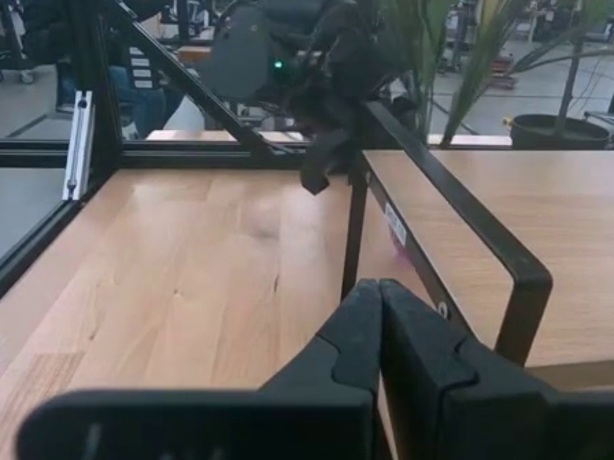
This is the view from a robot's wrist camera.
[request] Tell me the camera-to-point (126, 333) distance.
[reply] 35.0 centimeters
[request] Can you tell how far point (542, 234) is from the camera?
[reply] 19.0 centimeters
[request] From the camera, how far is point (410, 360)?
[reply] 7.6 centimeters
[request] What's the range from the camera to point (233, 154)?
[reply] 64.8 centimeters
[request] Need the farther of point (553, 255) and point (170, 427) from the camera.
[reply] Point (553, 255)
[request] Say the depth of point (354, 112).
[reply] 38.4 centimeters
